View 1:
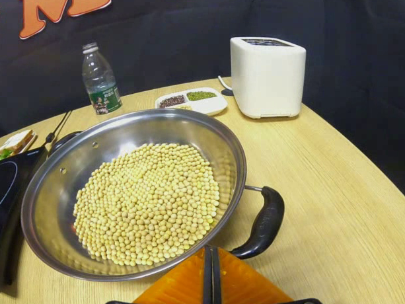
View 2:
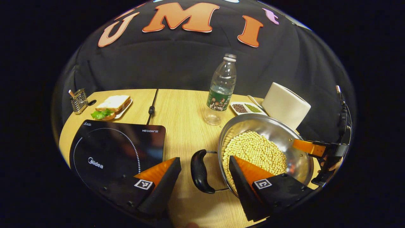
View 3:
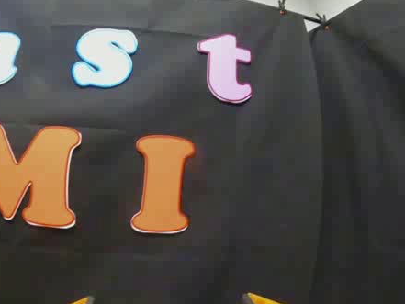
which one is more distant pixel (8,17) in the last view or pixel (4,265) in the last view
Pixel (8,17) in the last view.
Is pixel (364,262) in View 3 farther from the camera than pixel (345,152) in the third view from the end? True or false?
True.
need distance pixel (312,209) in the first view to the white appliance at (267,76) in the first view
Around 25.4 centimeters.
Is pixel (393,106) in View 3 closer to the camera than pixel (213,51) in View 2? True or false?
False.
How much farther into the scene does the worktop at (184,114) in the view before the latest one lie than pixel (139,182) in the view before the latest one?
Around 27.3 centimeters.
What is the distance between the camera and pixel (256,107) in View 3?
Around 95.5 centimeters.
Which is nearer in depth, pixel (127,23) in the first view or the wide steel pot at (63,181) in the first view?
The wide steel pot at (63,181) in the first view.
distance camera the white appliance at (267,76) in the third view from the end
Around 33.4 centimeters.
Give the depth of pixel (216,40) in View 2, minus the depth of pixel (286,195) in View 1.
12.6 centimeters.
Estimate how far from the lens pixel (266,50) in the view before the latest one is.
Around 35.6 centimeters.
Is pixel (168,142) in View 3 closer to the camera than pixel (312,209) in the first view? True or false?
False.
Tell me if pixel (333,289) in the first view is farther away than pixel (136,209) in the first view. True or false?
False.
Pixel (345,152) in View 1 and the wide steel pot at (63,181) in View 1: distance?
Around 44.3 centimeters.
